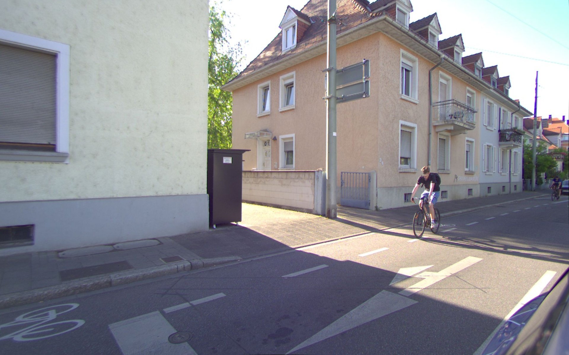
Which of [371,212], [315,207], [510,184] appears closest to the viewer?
[315,207]

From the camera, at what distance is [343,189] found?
1344 centimetres

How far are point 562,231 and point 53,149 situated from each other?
1231cm

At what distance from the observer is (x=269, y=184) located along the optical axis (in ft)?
39.7

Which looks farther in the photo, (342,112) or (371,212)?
(342,112)

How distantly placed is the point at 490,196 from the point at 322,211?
15.5 m

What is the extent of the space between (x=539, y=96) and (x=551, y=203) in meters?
21.2

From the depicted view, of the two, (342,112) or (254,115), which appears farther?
(254,115)

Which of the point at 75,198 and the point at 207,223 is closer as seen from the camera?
the point at 75,198

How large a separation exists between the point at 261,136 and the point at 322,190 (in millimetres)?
9287

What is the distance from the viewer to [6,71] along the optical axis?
5.00 m

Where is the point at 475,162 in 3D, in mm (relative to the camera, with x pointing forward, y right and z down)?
(19675, 13022, -740)

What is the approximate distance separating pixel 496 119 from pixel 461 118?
10.4m

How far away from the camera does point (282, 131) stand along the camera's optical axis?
1675 centimetres

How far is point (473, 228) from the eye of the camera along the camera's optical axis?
27.9 feet

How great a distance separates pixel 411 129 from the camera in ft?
46.6

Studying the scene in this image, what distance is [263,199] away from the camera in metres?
12.4

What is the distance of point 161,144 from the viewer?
21.4 feet

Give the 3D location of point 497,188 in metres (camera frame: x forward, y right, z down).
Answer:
(22.67, 16.69, 1.10)

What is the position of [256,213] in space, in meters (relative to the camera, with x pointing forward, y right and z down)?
(9.95, -0.83, 1.28)

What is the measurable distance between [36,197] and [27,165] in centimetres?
54

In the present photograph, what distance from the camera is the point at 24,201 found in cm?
501

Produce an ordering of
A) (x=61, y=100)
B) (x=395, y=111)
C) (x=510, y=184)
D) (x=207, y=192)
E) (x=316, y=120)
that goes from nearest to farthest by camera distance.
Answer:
1. (x=61, y=100)
2. (x=207, y=192)
3. (x=395, y=111)
4. (x=316, y=120)
5. (x=510, y=184)
